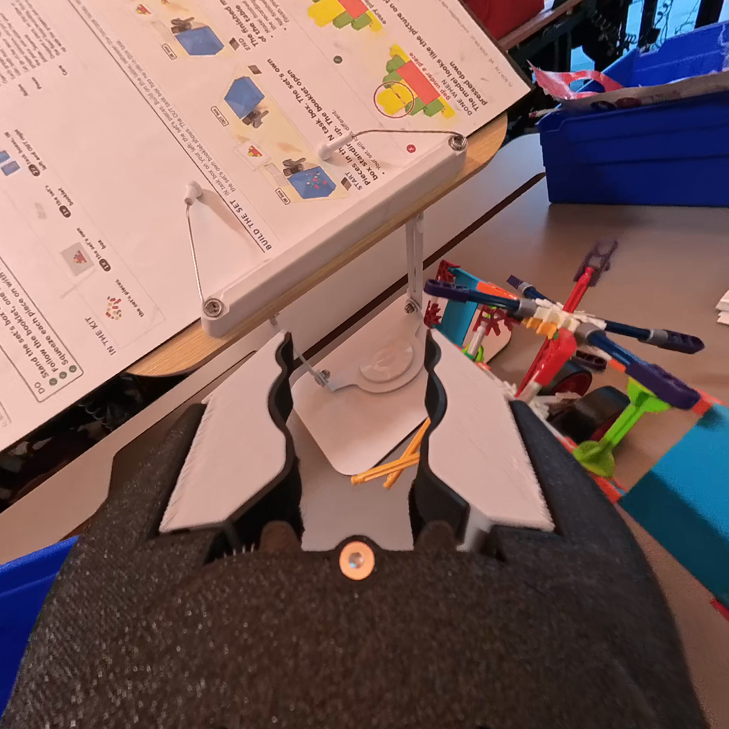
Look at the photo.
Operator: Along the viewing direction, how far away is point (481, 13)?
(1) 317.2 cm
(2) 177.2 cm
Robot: (2)
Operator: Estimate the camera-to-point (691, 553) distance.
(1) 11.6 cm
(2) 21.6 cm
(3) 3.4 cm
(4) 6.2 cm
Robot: (1)
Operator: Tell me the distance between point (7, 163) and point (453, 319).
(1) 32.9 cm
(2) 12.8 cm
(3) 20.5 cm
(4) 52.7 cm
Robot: (1)
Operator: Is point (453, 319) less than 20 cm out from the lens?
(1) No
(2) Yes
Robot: (1)
